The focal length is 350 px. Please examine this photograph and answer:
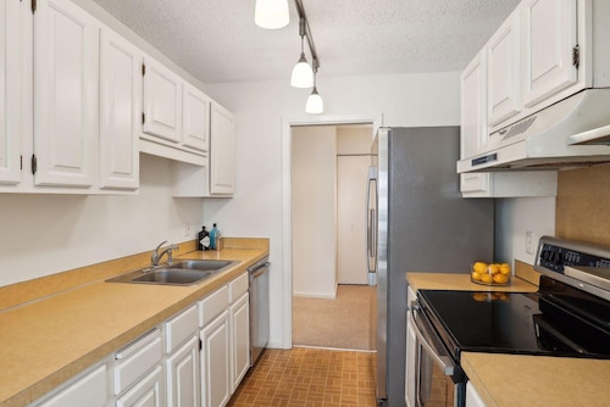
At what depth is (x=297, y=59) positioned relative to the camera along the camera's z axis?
281cm

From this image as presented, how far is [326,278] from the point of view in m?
4.81

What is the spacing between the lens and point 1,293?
1.39 meters

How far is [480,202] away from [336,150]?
2864 millimetres

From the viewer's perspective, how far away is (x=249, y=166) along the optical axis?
3.33 m

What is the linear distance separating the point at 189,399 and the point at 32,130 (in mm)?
1414

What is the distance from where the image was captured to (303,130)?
475cm

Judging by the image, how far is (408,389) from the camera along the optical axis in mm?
2190

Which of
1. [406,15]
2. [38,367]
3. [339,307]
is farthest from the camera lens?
[339,307]

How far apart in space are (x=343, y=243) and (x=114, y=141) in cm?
423

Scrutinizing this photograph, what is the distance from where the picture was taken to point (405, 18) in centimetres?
222

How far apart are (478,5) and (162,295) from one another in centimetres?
237

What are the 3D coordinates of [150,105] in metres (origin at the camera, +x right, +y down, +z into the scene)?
(-0.87, -0.55, 1.92)

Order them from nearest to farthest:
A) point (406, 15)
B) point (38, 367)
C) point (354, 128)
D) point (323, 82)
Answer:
point (38, 367)
point (406, 15)
point (323, 82)
point (354, 128)

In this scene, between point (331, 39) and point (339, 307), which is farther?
point (339, 307)

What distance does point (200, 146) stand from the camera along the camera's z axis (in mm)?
2589

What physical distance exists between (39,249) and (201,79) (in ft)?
7.27

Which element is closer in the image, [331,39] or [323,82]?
[331,39]

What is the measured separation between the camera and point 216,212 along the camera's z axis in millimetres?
3366

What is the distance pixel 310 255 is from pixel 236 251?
1.89 m

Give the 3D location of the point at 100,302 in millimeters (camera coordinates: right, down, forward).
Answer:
(-919, 445, 1542)

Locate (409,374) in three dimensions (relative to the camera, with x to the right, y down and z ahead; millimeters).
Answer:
(620, 1025, 2158)
